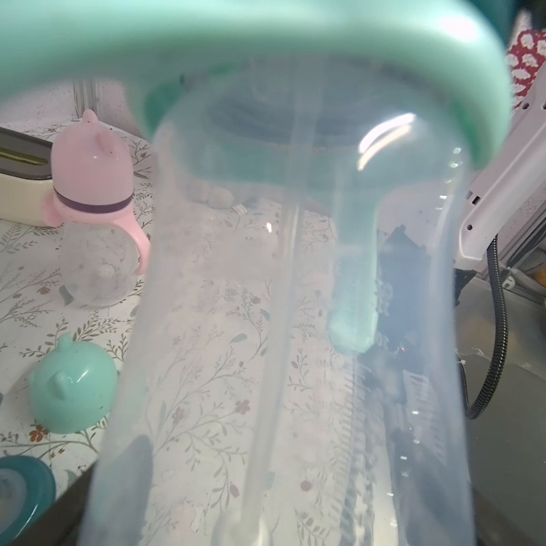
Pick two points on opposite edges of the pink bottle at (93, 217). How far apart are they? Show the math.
True size ≈ 18.3 cm
Opposite edges: (74, 124), (112, 304)
Size in pixels = √((112 − 74)² + (304 − 124)²) = 184 px
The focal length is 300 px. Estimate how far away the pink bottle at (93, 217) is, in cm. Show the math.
Distance = focal length × true size / size in pixels = 300 × 18.3 / 184 = 29.8 cm
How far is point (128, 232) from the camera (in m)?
0.31
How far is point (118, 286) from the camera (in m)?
0.35
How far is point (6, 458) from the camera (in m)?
0.23
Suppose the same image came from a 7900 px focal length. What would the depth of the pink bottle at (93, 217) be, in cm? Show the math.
Distance = focal length × true size / size in pixels = 7900 × 18.3 / 184 = 785.7 cm
